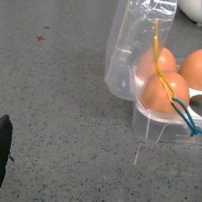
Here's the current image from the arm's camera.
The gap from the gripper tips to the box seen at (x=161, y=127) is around 12.3 centimetres.
